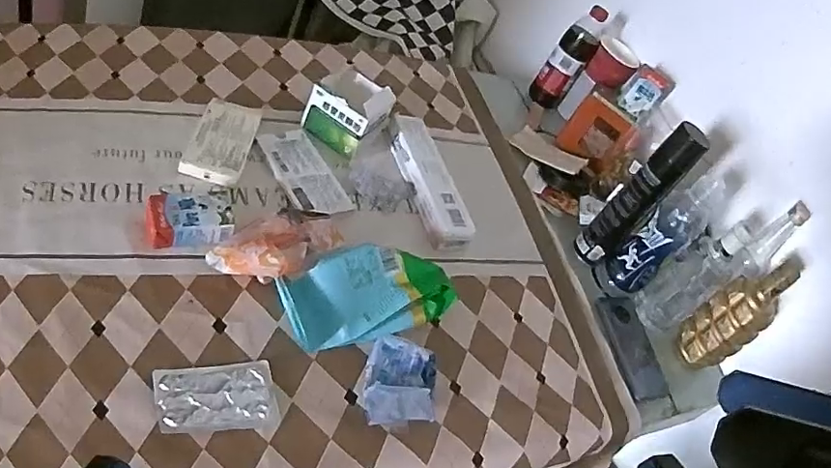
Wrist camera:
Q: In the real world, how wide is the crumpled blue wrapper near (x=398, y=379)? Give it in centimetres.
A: 7.9 centimetres
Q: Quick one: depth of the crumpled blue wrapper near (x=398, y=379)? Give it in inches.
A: 22.9 inches
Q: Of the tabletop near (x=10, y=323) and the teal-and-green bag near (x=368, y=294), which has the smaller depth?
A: the tabletop
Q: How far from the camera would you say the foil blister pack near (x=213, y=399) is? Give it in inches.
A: 19.6 inches
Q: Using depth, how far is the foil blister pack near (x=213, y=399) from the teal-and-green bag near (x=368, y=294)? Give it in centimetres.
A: 20.2 centimetres
